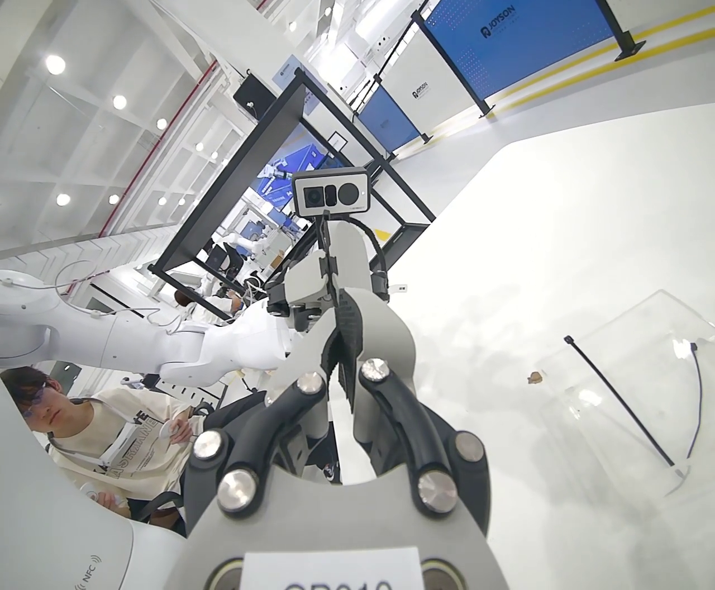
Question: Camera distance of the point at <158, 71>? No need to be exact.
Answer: 3361 millimetres

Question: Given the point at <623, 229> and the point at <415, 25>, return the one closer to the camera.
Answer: the point at <623, 229>

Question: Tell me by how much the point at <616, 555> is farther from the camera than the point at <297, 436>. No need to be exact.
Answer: 51 millimetres

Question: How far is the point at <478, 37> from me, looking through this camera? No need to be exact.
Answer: 1605 millimetres

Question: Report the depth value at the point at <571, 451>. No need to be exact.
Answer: 177 millimetres

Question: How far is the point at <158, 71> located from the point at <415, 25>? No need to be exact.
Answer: 3498 millimetres

